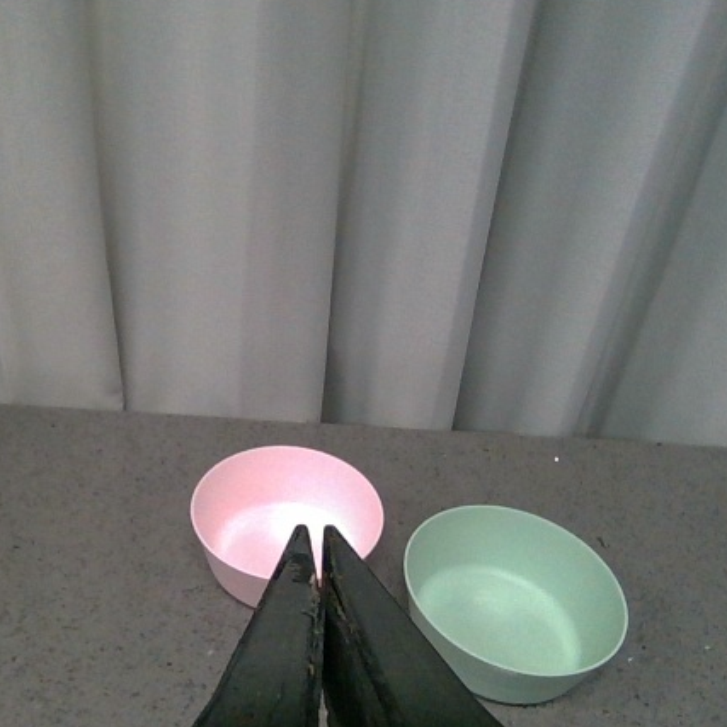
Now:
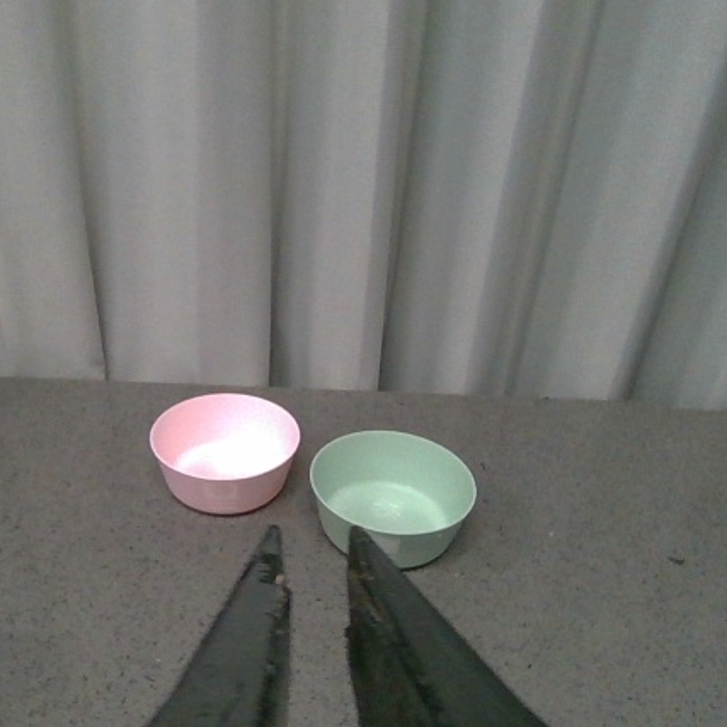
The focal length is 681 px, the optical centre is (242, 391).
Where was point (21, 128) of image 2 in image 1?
[23, 101]
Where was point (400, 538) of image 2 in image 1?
[534, 678]
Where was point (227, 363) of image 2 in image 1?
[273, 395]
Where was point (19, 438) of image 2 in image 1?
[20, 492]
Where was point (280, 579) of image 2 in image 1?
on the gripper
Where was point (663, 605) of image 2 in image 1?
out of view
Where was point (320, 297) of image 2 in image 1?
[393, 318]
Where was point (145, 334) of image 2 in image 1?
[174, 358]
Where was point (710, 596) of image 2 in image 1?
out of view
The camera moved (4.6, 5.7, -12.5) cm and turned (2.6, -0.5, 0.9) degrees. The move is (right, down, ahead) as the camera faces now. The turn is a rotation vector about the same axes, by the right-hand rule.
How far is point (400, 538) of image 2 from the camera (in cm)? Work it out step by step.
Match in image 1: (534, 678)
Lens distortion: small
Corrected for the turn = (534, 678) rotated by (-2.6, 0.5, -0.9) degrees = (552, 711)
Shift in y = 711 - 538 = 173 px
Pixels from centre = 711 - 391 = 320 px
Depth = (focal length * move down - pixels from centre * move ahead) / shift = (681 * 5.7 - 320 * (-12.5)) / 173 = (3881.7 - (-4000)) / 173 = 7881.7 / 173 = 45.6 cm
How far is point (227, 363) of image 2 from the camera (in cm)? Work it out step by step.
Match in image 1: (273, 395)
Lens distortion: small
Corrected for the turn = (273, 395) rotated by (-2.6, 0.5, -0.9) degrees = (279, 425)
Shift in y = 425 - 363 = 62 px
Pixels from centre = 425 - 391 = 34 px
Depth = (focal length * move down - pixels from centre * move ahead) / shift = (681 * 5.7 - 34 * (-12.5)) / 62 = (3881.7 - (-425)) / 62 = 4306.7 / 62 = 69.5 cm
